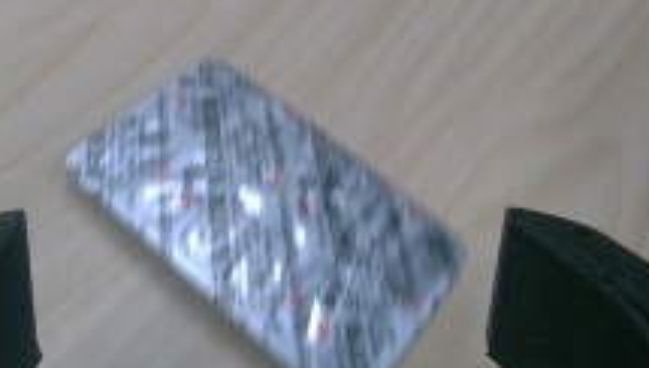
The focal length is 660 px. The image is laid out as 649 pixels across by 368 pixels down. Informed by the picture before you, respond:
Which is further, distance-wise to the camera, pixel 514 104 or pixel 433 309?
pixel 514 104

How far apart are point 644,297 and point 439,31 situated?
0.542 ft

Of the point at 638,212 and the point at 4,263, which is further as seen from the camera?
the point at 638,212

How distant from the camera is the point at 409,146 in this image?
0.639 ft

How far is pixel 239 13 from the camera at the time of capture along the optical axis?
206 millimetres

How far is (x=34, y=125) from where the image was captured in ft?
0.511

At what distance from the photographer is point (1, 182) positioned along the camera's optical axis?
143 millimetres

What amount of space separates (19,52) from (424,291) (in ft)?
0.400

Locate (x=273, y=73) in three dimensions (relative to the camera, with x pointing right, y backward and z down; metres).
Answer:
(-0.016, -0.194, -0.032)

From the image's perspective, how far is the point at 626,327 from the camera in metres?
0.078

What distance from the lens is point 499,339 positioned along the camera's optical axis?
0.101 m

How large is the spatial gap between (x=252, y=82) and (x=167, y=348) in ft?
0.270

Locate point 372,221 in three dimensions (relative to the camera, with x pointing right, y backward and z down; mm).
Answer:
(11, -167, 9)

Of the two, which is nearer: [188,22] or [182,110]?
[182,110]

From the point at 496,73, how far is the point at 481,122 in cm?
2.6

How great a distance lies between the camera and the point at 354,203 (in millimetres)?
169

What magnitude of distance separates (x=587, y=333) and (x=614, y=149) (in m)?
0.154

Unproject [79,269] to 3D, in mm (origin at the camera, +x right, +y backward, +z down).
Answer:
(-54, -138, 19)

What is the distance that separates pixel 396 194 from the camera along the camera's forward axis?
17.5 cm

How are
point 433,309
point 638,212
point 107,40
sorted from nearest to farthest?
1. point 433,309
2. point 107,40
3. point 638,212

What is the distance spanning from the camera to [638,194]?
0.214 metres

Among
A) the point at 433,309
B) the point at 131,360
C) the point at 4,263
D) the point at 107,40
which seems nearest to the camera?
the point at 4,263

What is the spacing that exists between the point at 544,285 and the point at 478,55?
15.0 centimetres
